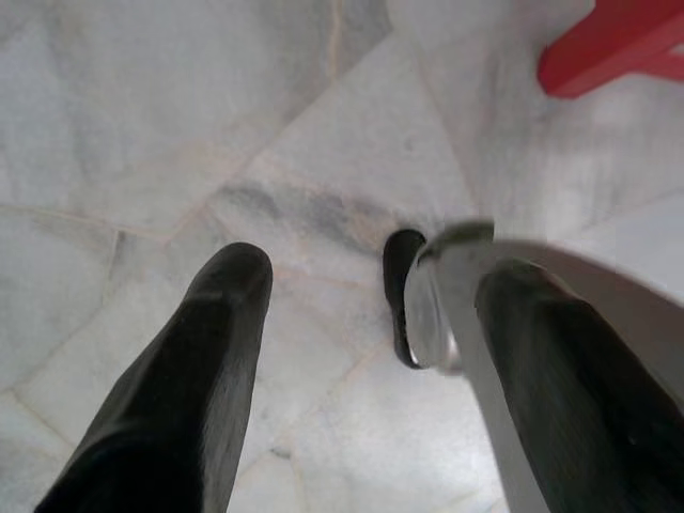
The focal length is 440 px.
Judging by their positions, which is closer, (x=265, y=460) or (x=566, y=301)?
(x=566, y=301)

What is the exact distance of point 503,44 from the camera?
60.9 cm

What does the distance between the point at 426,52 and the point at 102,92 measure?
0.462 metres

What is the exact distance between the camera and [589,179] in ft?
2.068

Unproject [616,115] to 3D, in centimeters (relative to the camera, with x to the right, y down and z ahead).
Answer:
(39.5, -20.2, 62.3)

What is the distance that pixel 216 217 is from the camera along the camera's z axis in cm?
62.9

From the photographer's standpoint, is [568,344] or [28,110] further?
[28,110]

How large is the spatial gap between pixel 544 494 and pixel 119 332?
68.2 centimetres

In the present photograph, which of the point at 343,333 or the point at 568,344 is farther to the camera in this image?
the point at 343,333

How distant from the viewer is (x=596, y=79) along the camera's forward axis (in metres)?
0.543

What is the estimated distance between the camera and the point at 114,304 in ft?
2.097

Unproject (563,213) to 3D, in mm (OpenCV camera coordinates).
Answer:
(323, -62, 634)

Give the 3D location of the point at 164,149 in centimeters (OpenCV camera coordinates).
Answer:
(-25.6, -15.2, 62.0)

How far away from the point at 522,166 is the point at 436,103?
15.3 centimetres

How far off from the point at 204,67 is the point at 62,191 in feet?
0.889

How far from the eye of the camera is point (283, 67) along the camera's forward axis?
24.02 inches

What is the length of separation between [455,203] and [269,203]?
26.9 centimetres

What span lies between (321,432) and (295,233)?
0.301m

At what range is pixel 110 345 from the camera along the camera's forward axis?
25.39 inches

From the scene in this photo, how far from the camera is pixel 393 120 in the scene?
24.32 inches

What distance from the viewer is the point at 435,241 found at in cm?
28.6
